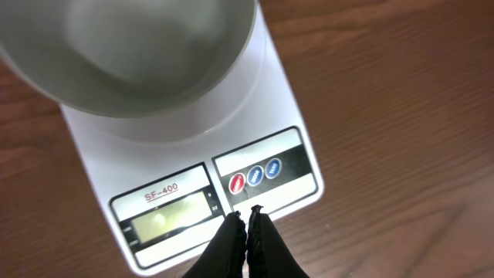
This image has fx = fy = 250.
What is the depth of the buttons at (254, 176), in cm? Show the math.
Physical span ~ 1.6 cm
Edges: (250, 185), (260, 166)
Apparent span = sqrt((260 - 250)**2 + (185 - 166)**2) = 21 px
Depth = focal length * physical span / apparent span = 250 * 1.6 / 21 = 19.0 cm
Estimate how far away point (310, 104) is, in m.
0.212
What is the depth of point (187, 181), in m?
0.174
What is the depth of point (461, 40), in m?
0.240
